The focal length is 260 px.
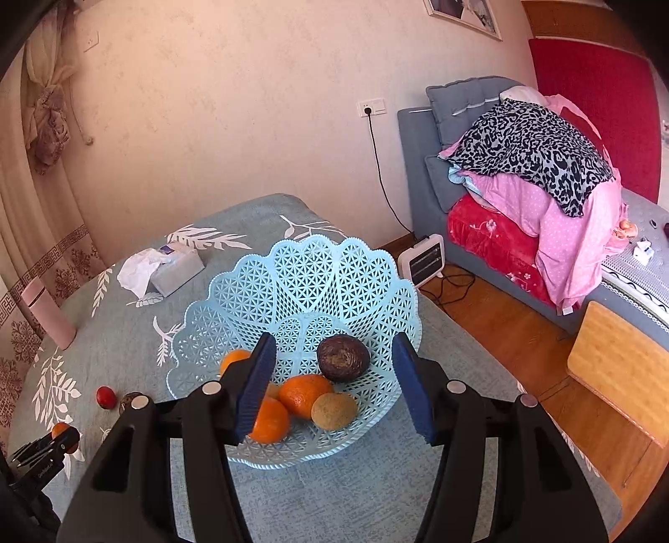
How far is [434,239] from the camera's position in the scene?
1272 mm

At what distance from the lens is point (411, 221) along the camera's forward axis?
1.589 m

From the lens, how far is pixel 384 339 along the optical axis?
197mm

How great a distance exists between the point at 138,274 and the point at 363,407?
16.13 inches

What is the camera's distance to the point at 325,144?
1.152 m

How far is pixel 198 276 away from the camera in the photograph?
38.6cm

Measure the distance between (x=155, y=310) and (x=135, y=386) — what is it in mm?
143

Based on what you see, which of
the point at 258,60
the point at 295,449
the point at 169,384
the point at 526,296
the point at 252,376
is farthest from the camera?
the point at 526,296

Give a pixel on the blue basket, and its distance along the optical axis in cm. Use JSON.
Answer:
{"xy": [310, 276], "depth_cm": 27.0}

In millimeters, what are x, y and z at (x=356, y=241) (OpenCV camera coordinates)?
(23, -30, 236)

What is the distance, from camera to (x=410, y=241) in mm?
1631

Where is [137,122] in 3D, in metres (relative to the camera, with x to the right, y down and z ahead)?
(-0.823, -0.648, 0.711)

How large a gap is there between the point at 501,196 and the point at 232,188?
1.226 m

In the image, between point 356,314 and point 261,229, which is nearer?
point 356,314

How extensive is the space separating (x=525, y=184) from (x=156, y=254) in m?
1.227

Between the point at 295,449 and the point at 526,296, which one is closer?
the point at 295,449

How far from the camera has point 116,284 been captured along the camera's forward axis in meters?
0.431

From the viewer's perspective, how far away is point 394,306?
0.199 meters
